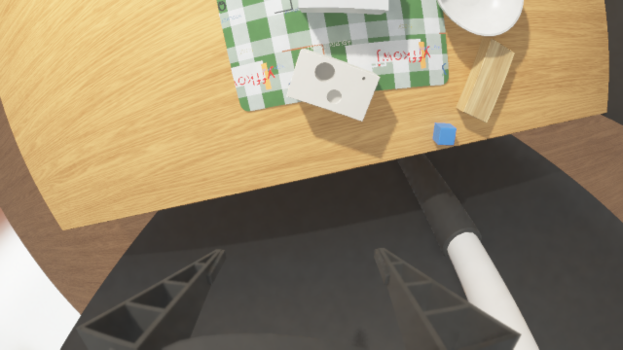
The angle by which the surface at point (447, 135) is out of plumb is 90°.
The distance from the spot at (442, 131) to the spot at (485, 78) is 109 mm.
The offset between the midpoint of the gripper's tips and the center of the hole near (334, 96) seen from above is 51 mm.
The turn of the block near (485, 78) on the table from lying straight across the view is 74°.
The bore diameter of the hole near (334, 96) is 19 mm.
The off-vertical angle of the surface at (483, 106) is 90°.
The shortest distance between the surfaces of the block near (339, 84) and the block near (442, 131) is 124 mm.
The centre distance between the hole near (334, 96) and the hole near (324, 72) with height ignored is 34 mm.
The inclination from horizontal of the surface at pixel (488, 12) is 39°.
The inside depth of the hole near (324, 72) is 25 mm.
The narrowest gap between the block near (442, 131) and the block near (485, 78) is 28 mm.
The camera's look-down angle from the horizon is 62°.
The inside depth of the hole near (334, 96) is 9 mm.
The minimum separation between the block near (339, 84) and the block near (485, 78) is 147 mm.
